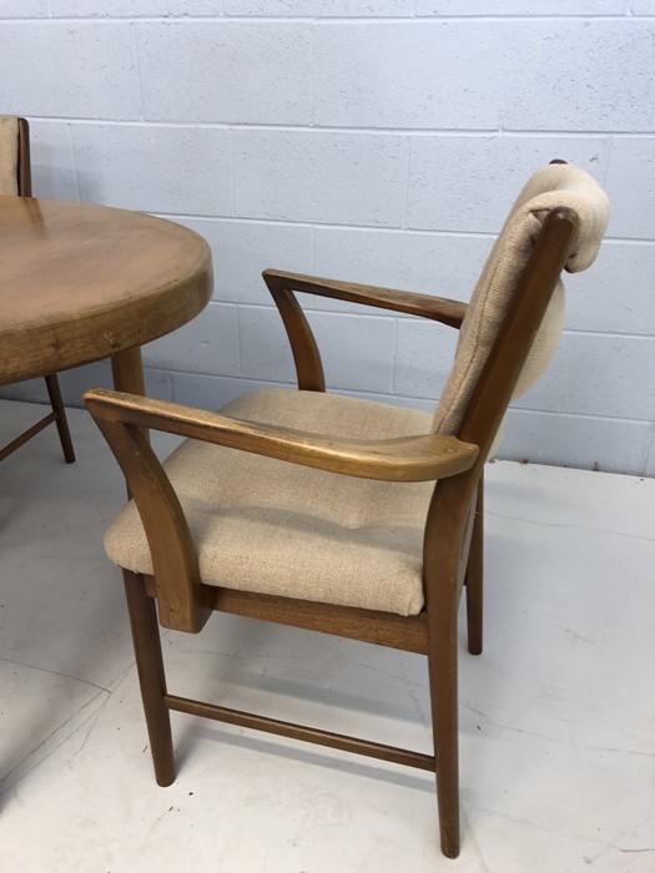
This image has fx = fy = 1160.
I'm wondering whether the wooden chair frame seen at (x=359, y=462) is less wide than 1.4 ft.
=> no
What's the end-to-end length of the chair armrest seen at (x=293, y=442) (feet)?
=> 1.5
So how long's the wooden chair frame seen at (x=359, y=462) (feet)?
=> 2.8
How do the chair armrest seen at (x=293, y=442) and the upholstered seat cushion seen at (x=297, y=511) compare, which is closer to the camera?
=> chair armrest
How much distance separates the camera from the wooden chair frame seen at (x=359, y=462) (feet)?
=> 4.4
